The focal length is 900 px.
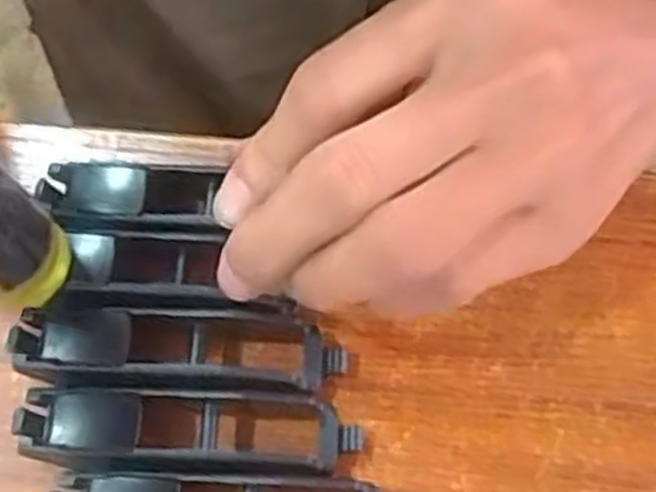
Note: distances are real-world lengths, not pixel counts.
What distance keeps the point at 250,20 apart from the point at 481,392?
20.9 cm

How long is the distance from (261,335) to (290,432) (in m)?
0.03

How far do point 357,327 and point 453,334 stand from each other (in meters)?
0.02

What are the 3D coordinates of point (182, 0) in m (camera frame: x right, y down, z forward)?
(-0.058, -0.099, 0.364)

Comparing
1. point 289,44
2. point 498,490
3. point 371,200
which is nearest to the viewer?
point 371,200

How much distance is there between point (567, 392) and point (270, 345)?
7.3cm

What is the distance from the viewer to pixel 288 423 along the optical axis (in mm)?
215

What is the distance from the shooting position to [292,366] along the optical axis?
0.729 ft

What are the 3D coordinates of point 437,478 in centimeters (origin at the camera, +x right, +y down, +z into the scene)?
(2.5, 5.4, 21.0)

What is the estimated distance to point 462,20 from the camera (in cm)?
18.0

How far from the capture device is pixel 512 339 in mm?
222

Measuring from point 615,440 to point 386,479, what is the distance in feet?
0.18

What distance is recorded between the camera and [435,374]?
219 millimetres

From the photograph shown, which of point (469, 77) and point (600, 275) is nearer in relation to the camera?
point (469, 77)

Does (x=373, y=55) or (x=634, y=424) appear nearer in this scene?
(x=373, y=55)

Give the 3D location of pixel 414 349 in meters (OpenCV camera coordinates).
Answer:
(0.021, 0.025, 0.221)

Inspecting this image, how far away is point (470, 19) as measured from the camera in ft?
0.59

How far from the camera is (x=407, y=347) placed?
0.22m

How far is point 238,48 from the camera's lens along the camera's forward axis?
1.263 ft

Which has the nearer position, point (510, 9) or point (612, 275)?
point (510, 9)

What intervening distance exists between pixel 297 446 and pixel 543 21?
0.11 meters

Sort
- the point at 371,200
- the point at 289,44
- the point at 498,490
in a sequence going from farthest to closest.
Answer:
the point at 289,44, the point at 498,490, the point at 371,200

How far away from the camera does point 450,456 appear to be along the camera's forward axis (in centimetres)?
21.2
